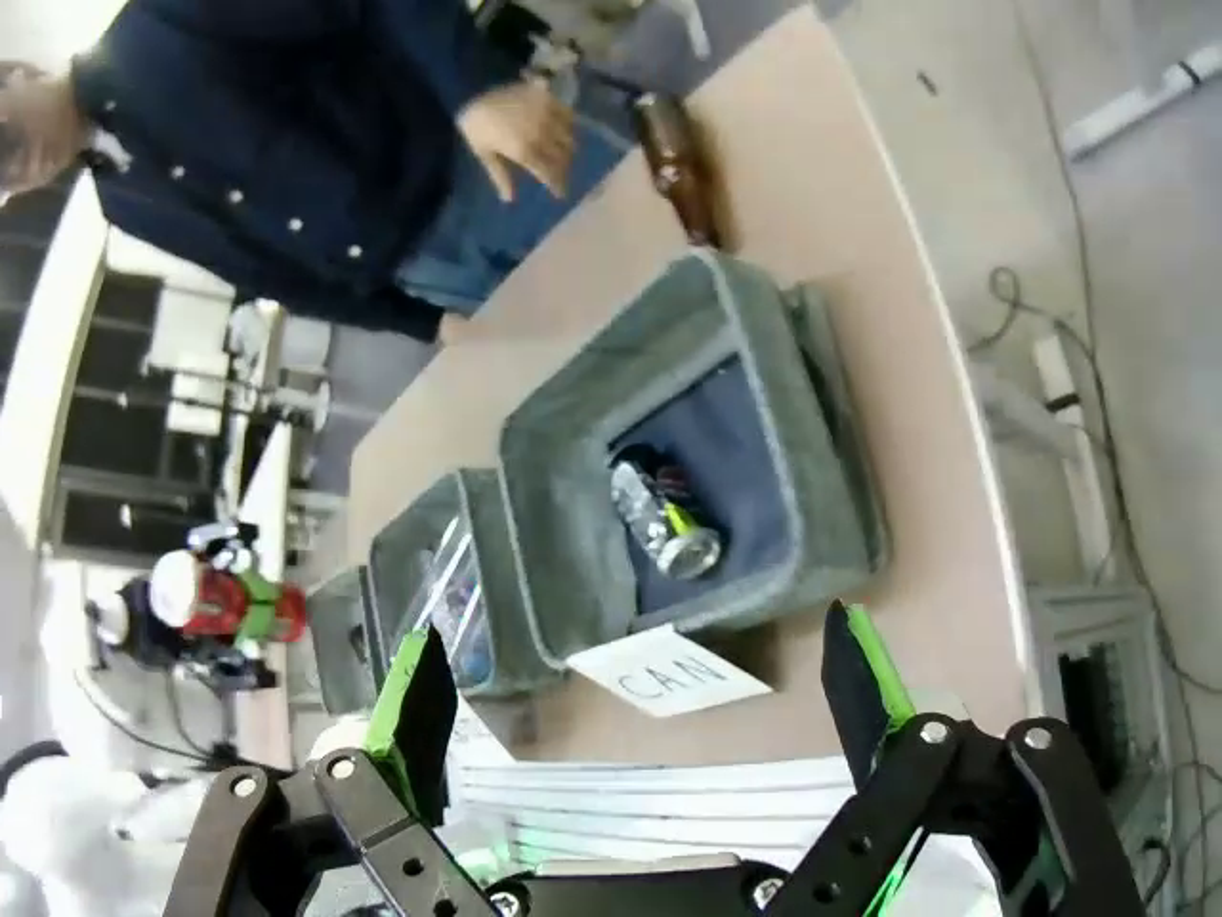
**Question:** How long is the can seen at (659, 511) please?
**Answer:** 11.8 centimeters

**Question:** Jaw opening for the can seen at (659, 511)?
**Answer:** 5.4 centimeters

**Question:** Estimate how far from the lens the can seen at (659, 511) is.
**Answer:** 51.7 centimeters

